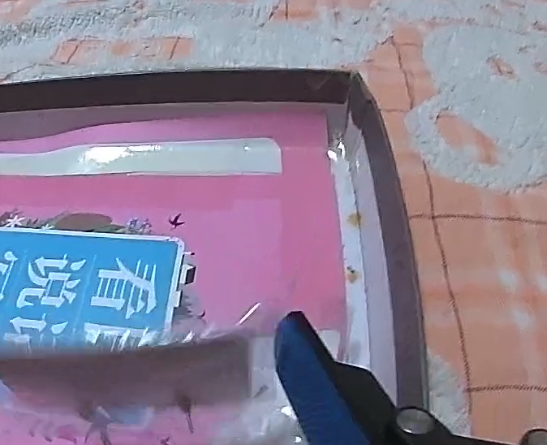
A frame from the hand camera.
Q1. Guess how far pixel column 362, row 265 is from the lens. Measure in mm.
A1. 202 millimetres

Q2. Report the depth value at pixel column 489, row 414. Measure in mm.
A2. 157 millimetres

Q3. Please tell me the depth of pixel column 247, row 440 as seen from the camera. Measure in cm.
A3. 14.4 centimetres

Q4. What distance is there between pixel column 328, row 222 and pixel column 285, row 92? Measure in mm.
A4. 68 millimetres

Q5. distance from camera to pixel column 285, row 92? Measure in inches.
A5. 9.4 inches

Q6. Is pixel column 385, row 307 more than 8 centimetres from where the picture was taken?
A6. yes

